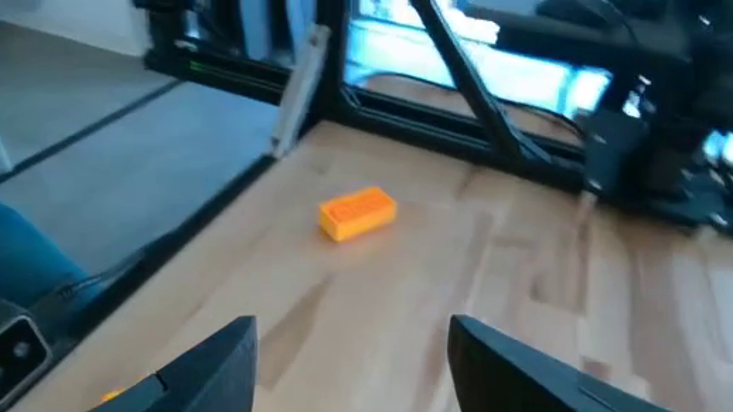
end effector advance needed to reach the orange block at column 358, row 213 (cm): 29.1
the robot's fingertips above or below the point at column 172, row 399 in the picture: above
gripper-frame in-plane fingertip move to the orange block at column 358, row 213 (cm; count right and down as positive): [2.6, 4.9]
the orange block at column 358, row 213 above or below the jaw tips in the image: above
